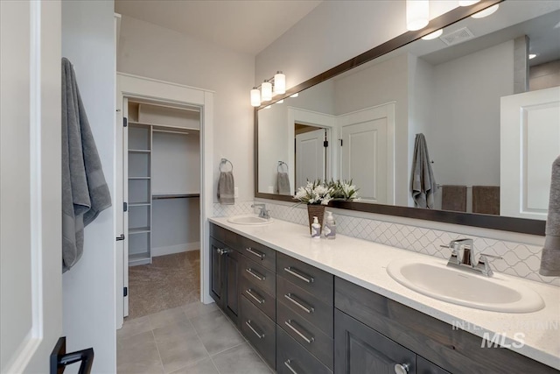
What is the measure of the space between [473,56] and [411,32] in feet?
1.22

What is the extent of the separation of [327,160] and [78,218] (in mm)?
1608

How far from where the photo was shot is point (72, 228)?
982 mm

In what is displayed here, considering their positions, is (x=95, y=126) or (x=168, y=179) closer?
(x=95, y=126)

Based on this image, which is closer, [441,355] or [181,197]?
[441,355]

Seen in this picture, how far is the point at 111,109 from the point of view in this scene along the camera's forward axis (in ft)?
4.12

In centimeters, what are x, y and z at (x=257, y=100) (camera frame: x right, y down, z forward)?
(-24, -93, 270)

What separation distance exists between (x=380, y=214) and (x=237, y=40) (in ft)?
7.48

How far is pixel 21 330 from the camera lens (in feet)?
1.31

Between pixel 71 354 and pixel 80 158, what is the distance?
2.60 feet

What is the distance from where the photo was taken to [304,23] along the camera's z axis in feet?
7.38

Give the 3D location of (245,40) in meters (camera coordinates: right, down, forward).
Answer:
(-0.36, -1.54, 2.64)

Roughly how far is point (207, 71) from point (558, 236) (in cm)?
285

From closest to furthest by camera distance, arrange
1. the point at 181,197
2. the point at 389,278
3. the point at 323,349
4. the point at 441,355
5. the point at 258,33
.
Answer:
1. the point at 441,355
2. the point at 389,278
3. the point at 323,349
4. the point at 258,33
5. the point at 181,197

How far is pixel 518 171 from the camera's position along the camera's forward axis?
3.56ft

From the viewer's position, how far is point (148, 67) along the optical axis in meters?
2.37

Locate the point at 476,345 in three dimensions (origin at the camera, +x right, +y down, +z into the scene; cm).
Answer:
(57, 46, 72)

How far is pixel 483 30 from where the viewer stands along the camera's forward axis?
1198mm

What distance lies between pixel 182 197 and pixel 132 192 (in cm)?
71

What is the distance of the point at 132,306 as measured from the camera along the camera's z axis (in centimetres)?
253

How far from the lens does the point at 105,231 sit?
1234mm

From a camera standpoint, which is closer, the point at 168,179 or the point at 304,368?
the point at 304,368

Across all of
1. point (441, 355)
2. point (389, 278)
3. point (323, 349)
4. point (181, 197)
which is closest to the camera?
point (441, 355)
